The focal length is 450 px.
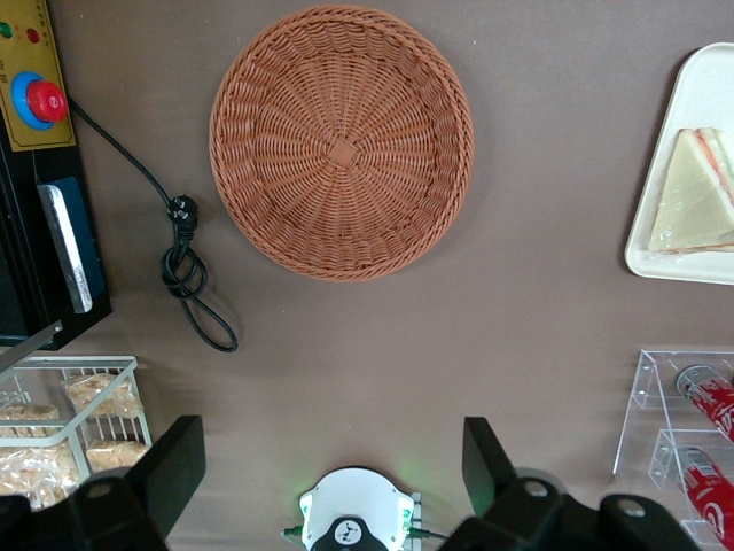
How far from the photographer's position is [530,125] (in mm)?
516

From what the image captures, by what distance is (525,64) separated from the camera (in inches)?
19.42

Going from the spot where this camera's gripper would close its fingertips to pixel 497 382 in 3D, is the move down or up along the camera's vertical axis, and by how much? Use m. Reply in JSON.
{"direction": "down", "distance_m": 0.094}

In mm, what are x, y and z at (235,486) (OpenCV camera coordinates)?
(-227, 345, 746)

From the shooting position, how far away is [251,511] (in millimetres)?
765

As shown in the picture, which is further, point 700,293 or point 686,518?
point 686,518

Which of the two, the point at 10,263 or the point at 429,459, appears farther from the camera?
the point at 429,459

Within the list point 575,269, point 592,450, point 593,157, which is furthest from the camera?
point 592,450

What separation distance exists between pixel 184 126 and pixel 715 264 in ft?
2.237

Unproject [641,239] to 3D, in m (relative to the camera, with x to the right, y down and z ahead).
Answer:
(0.338, -0.052, 0.550)

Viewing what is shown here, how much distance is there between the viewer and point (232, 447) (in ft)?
2.352

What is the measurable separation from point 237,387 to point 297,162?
0.353 m

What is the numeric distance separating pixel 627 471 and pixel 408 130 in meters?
0.611

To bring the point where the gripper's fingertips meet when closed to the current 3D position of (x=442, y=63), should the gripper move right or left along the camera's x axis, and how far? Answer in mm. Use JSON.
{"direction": "right", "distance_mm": 85}

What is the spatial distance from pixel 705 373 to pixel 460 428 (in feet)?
1.119

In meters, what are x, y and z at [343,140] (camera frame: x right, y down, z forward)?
(-0.031, -0.164, 0.519)

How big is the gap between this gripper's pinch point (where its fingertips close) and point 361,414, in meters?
0.536

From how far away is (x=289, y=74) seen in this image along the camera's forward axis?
1.644 ft

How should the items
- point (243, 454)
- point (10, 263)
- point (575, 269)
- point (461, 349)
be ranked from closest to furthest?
point (10, 263) → point (575, 269) → point (461, 349) → point (243, 454)

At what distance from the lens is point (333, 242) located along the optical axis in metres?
0.565

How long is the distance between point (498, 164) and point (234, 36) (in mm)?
339

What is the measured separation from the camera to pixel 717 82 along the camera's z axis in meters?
0.486

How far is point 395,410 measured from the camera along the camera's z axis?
26.45 inches

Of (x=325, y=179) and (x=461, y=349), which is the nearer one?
(x=325, y=179)

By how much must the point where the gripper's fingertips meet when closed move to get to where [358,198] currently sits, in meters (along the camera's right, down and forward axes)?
(-0.002, -0.154, 0.381)

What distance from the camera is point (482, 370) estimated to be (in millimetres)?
637

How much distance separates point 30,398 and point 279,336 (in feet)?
1.367
